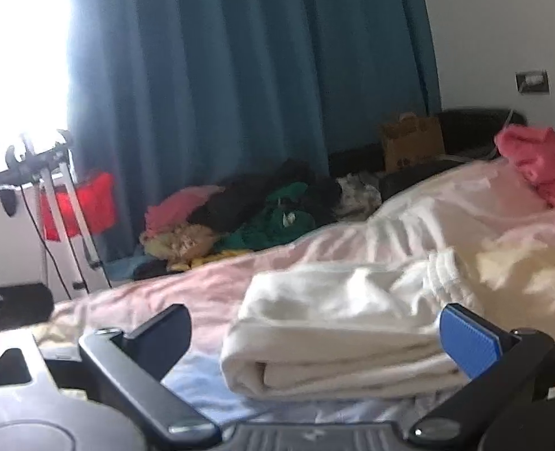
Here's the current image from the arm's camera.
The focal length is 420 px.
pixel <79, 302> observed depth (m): 0.82
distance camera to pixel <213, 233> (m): 1.52
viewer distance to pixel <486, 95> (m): 1.73
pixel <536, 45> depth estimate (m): 1.30
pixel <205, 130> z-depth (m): 1.87
